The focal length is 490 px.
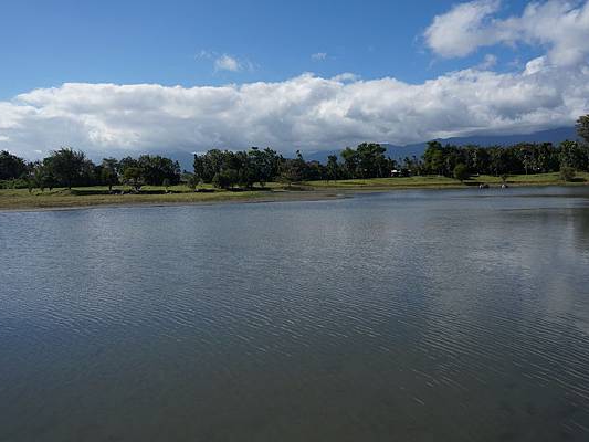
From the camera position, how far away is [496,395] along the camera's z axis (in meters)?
10.4

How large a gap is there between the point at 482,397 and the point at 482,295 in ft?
28.7

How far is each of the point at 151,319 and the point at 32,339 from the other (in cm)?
355

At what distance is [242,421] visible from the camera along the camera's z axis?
9.52m

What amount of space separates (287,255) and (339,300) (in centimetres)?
1054

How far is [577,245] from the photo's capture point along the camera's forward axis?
29.7 metres

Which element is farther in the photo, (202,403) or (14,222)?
(14,222)

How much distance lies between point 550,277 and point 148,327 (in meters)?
16.8

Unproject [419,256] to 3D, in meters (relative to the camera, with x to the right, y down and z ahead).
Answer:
(6.94, 2.00, 26.93)

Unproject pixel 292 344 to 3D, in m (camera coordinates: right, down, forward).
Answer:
(-0.06, 3.47, 13.67)

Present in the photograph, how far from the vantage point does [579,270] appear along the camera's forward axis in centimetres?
2264

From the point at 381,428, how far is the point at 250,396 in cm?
301

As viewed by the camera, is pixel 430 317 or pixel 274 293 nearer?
pixel 430 317

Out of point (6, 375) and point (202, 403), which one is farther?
point (6, 375)

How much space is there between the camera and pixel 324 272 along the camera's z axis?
23.4m

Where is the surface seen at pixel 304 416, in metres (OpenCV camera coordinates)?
(0.20, 3.88, 9.66)

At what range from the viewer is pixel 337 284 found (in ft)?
68.1

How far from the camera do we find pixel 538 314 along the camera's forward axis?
15.9m

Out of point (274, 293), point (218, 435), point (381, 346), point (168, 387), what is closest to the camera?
point (218, 435)

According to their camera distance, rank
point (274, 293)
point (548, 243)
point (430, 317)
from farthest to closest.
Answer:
1. point (548, 243)
2. point (274, 293)
3. point (430, 317)

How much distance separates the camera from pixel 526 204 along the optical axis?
66766 millimetres

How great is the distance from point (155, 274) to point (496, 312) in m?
15.7

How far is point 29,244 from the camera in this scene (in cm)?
3663
